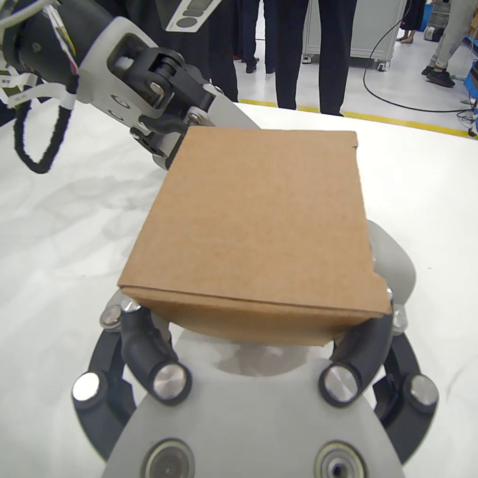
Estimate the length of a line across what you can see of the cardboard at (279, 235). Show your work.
Actual size ≈ 8.0 cm
Endpoints: (140, 231), (368, 239)
Size in the image = sqrt((368 - 140)^2 + (239 - 231)^2) = 228 px
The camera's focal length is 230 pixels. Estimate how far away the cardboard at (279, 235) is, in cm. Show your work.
Depth = focal length * actual size / size in the image = 230 * 8.0 / 228 = 8.1 cm
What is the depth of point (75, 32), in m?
0.110
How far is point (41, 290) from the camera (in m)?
0.171
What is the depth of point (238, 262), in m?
0.074
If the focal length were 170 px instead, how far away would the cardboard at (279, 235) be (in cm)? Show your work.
Depth = focal length * actual size / size in the image = 170 * 8.0 / 228 = 6.0 cm
